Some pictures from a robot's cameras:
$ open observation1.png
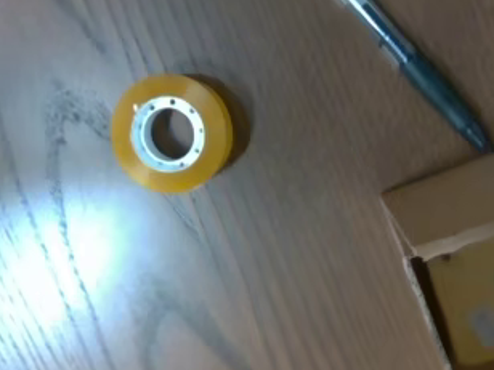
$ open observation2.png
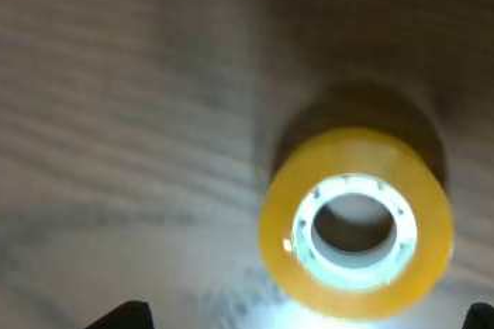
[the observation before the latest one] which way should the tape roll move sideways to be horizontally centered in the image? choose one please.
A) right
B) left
A) right

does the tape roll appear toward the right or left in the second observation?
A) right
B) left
A) right

